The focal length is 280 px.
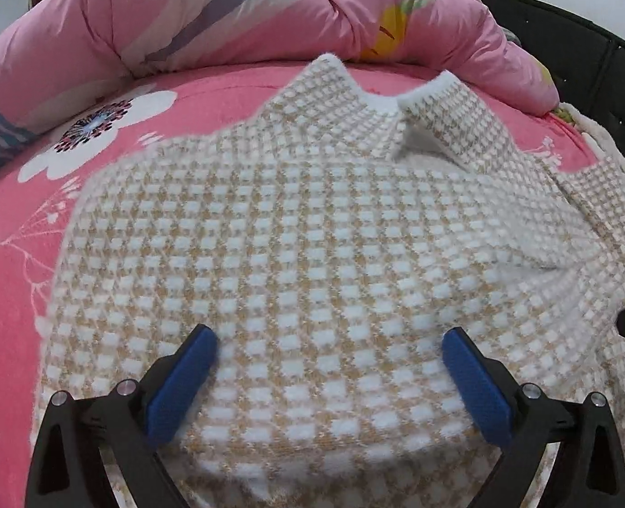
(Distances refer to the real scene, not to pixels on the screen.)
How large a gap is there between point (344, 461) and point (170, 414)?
6.1cm

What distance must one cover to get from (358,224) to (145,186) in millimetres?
131

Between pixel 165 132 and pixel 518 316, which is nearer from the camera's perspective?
pixel 518 316

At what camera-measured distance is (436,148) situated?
0.21m

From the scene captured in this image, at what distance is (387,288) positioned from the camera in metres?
0.13

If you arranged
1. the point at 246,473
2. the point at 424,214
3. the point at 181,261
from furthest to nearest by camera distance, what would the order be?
the point at 424,214 > the point at 181,261 > the point at 246,473

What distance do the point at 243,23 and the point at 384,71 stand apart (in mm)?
246

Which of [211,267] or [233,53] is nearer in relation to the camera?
[211,267]

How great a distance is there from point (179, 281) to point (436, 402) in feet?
0.41

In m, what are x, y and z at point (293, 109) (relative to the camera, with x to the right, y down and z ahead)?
(-0.017, -0.121, 0.213)

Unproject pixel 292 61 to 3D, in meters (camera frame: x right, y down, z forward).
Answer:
(-0.037, -0.313, 0.379)

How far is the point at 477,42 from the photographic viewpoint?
36.1 centimetres

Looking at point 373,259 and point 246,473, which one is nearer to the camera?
point 246,473

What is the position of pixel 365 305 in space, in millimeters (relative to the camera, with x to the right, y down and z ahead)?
(23, 23, 121)

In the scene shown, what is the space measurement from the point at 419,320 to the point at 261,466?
8.9 cm

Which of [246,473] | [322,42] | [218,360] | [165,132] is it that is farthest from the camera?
[322,42]

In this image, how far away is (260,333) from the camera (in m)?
0.11

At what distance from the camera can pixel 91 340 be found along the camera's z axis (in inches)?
3.78

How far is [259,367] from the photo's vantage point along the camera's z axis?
10.5 cm

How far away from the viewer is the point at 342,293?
4.94 inches

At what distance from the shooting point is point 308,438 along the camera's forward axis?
83 millimetres

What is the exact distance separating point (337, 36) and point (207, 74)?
8.31 inches

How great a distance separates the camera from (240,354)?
0.11 meters
